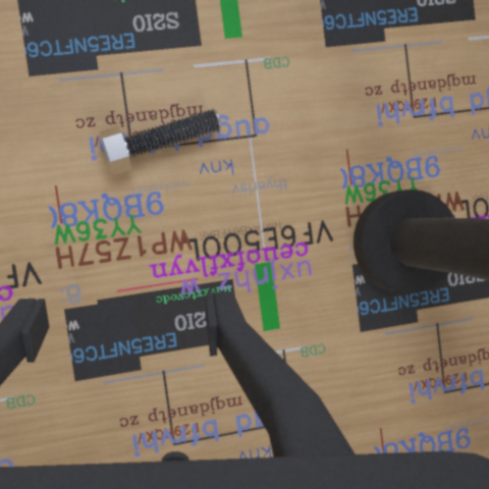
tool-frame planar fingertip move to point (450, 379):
Right: 0.264 m, down: 0.209 m
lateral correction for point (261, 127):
Right: 0.087 m
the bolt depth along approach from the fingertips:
0.247 m
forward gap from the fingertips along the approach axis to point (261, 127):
0.284 m
